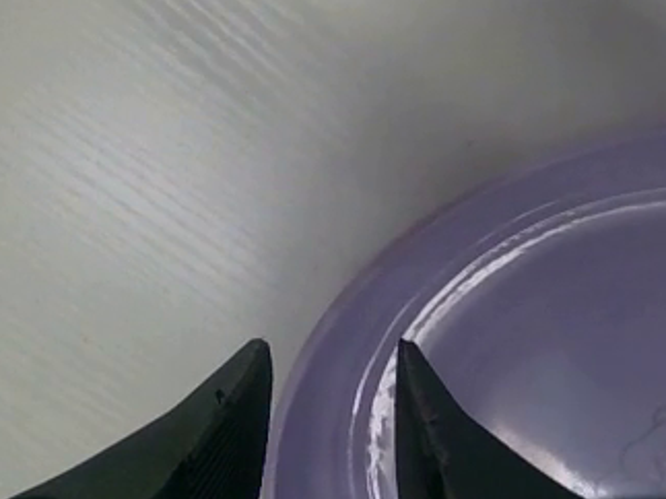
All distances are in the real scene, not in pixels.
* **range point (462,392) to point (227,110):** 8.8cm.
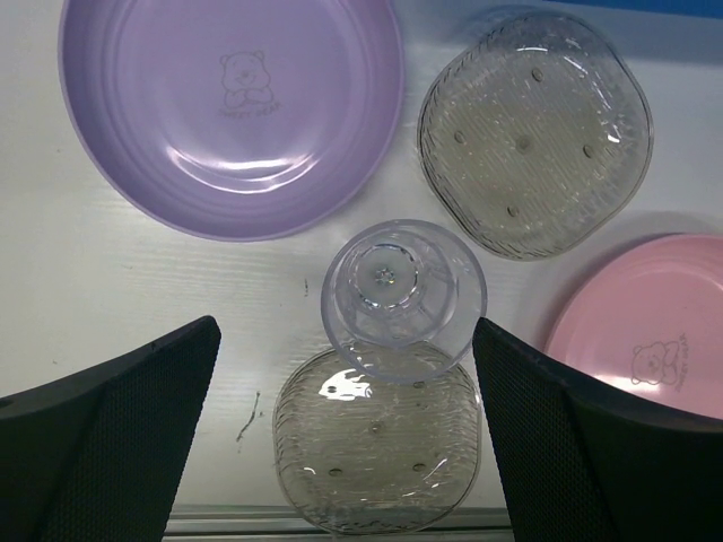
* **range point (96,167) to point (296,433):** 21.4cm.
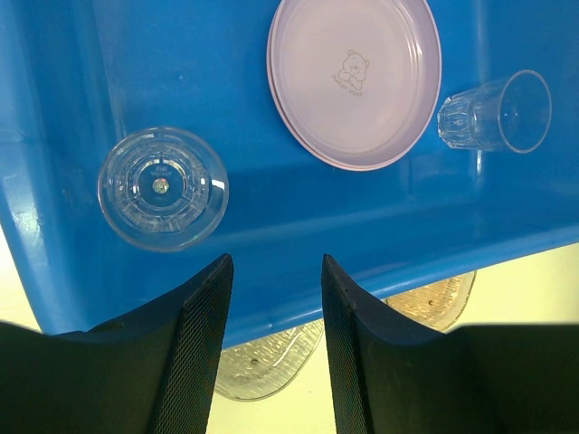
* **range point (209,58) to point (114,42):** 7.7cm.
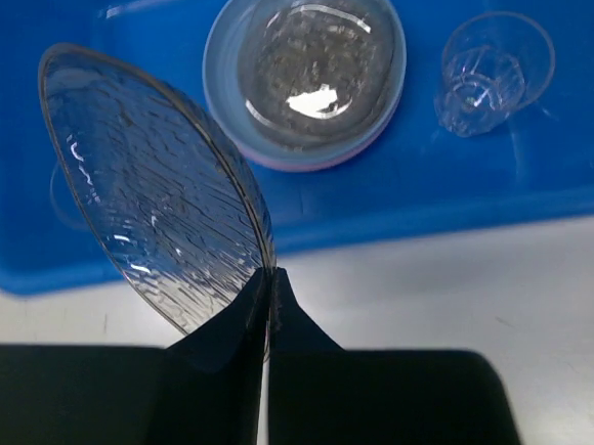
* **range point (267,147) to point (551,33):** 25.6cm.
